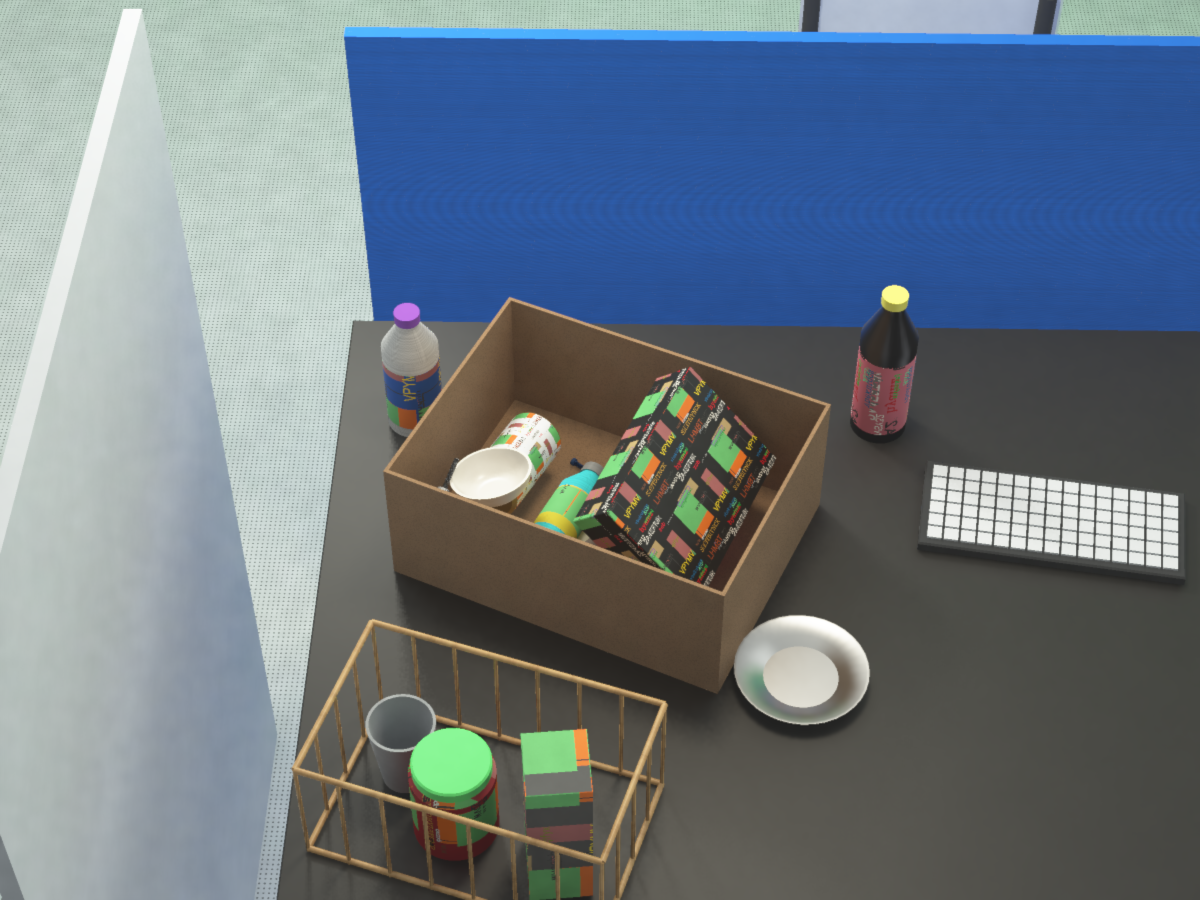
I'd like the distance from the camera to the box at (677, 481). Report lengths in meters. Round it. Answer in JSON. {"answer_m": 2.4}
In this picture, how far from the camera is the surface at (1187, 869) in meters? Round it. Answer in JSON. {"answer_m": 2.2}
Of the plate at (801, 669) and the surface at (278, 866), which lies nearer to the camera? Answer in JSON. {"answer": "plate at (801, 669)"}
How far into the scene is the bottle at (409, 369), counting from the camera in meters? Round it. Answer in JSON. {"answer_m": 2.5}
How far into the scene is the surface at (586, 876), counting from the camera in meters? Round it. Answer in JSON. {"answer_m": 2.2}
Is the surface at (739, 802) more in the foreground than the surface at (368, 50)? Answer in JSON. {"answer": true}
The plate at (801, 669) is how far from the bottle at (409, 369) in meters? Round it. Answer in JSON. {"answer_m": 0.6}
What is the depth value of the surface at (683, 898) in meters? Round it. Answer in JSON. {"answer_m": 2.2}
